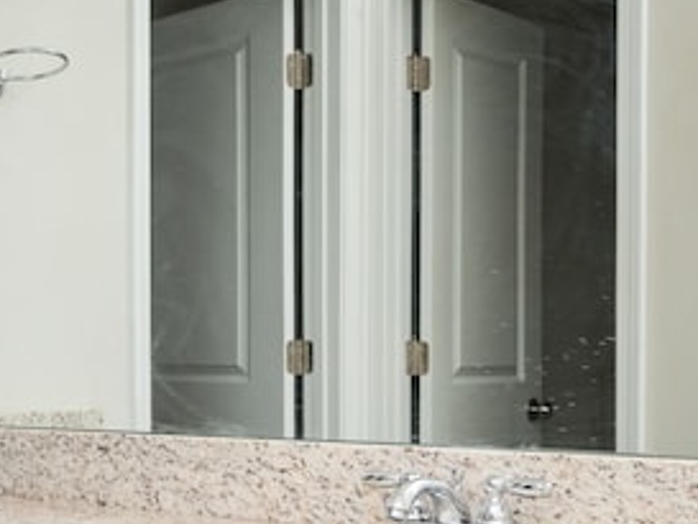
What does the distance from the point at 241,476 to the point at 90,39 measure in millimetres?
702

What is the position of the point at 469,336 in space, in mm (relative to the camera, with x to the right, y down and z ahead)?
(135, 86, 1480)

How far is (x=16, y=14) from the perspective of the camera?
198cm

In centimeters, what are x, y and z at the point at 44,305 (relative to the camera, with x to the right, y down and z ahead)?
(-46, 6, 191)

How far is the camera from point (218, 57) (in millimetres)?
1736

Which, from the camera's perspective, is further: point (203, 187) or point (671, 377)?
point (203, 187)

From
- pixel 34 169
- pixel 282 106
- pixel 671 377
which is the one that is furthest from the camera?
pixel 34 169

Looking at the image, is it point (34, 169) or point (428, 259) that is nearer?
point (428, 259)

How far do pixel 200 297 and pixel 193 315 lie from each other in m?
0.03

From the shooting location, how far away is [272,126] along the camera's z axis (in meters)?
1.66

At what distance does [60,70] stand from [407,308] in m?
0.73

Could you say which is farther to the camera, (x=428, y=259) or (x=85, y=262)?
(x=85, y=262)

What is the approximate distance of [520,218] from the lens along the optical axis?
147 cm

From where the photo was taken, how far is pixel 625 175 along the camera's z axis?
140cm

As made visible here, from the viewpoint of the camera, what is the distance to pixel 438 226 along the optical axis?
1520mm

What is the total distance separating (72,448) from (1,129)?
0.54m

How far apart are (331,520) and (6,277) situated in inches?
29.0

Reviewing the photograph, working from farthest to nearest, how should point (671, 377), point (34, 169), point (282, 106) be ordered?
point (34, 169) → point (282, 106) → point (671, 377)

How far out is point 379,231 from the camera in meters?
1.56

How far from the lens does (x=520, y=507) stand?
1407 mm

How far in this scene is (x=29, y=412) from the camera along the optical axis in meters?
1.91

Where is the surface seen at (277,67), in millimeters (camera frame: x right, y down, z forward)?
(-93, -248, 1657)

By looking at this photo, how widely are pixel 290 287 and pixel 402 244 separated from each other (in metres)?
0.17
